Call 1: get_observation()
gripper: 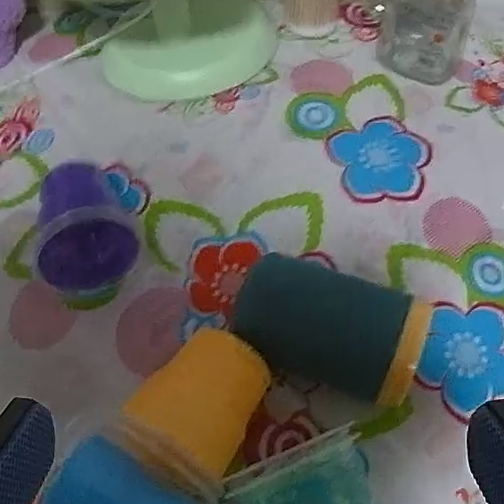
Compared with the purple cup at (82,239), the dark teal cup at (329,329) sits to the right in the photo.
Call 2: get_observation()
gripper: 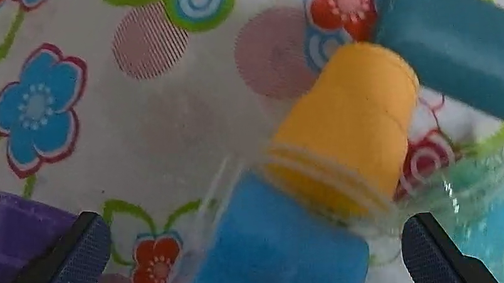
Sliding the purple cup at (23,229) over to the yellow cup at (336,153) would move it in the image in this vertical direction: up.
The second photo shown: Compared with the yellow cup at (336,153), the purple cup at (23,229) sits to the left in the photo.
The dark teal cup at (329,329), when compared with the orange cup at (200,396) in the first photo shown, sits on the right.
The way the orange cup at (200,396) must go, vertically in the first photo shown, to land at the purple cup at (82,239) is up.
